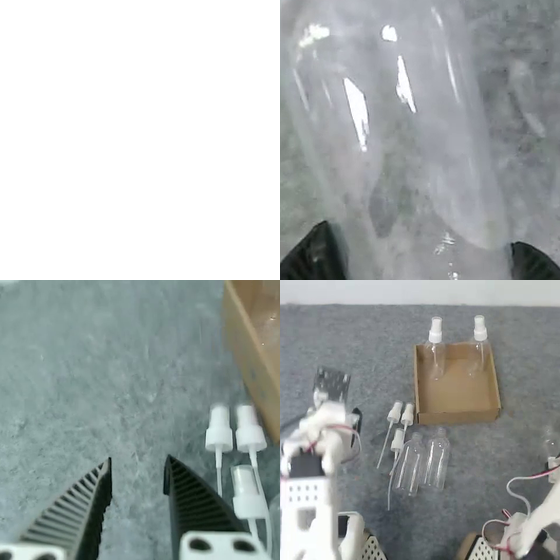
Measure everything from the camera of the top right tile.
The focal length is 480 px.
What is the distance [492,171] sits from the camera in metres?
0.17

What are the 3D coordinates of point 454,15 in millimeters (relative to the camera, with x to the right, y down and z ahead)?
(12, -41, 159)

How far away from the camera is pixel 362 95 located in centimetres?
14.0

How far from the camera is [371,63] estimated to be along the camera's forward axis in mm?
140

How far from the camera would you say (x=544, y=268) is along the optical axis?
11.2 centimetres

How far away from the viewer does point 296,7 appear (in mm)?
142

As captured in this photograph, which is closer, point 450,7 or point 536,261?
point 536,261

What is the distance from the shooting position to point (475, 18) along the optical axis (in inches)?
6.33

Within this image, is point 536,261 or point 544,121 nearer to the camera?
point 536,261

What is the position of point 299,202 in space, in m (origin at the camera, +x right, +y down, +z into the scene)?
(-0.041, 0.021, 0.165)

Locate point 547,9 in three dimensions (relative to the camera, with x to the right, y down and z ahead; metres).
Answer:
(0.043, -0.044, 0.162)

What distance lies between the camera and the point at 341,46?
139 millimetres

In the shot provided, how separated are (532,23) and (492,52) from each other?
16mm

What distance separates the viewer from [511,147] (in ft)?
0.55

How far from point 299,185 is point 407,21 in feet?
0.22

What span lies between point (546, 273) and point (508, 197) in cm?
6.0

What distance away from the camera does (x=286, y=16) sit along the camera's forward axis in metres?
0.14

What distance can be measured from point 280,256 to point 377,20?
0.287 feet

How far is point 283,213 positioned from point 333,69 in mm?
57

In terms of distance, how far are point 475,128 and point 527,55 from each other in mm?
31

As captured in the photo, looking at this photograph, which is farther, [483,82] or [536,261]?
[483,82]
